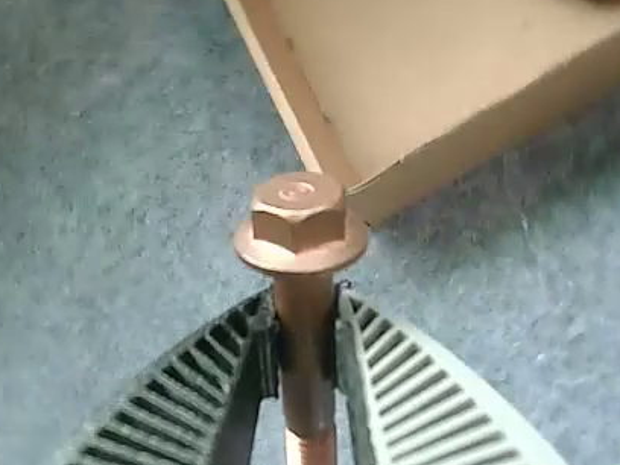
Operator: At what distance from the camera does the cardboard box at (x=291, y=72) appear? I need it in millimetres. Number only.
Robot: 280
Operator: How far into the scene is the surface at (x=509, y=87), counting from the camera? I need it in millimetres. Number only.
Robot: 263
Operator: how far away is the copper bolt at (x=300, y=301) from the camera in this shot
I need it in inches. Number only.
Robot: 4.6
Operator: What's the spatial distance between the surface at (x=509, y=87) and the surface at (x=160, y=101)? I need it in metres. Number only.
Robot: 0.169
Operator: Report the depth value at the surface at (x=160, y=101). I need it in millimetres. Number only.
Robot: 338
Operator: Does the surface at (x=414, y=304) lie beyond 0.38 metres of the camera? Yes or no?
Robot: no
